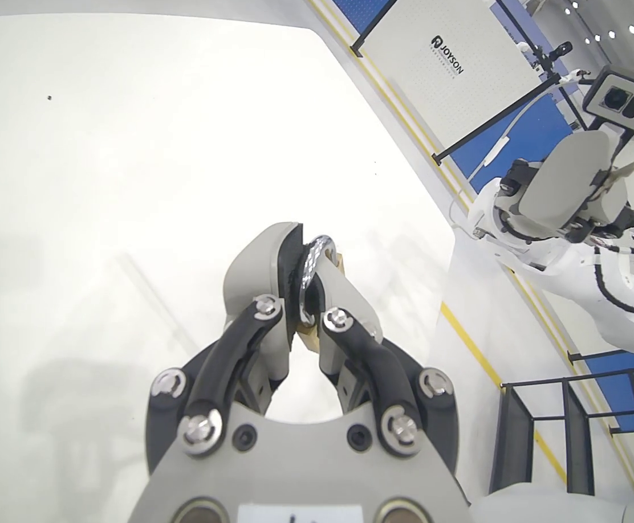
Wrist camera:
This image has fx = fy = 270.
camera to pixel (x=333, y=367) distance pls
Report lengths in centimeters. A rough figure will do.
Approx. 9 cm
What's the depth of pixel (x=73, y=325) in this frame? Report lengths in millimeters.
Approx. 166 mm
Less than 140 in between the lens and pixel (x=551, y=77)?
Yes
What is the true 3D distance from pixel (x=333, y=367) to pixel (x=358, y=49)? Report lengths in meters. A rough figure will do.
Approx. 3.63 m
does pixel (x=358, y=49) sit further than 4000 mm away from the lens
No
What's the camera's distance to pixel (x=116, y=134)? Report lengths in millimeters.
Approx. 221 mm
